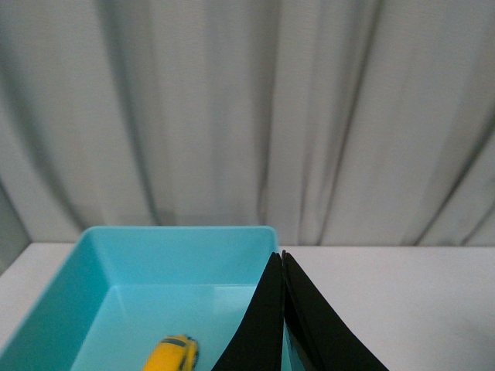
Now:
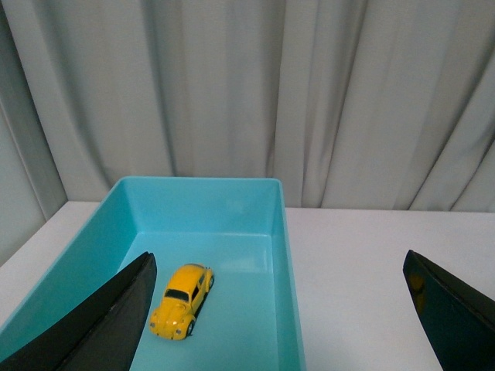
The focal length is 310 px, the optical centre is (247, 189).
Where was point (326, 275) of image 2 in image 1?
hidden
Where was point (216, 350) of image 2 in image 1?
out of view
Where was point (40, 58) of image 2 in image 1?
out of view
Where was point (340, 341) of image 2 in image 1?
out of view
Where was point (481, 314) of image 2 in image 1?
on the gripper
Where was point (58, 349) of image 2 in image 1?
on the gripper
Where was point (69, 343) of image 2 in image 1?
on the gripper
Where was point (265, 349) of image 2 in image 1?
out of view
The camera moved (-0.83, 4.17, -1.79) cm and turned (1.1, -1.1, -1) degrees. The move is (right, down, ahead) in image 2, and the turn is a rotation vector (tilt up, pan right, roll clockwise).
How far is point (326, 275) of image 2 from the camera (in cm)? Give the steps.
Match in image 1: hidden, so can't triangulate
Depth by eye ≈ 42.4 cm
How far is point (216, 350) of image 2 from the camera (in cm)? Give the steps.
Match in image 1: out of view, so can't triangulate
Depth by eye ≈ 32.7 cm
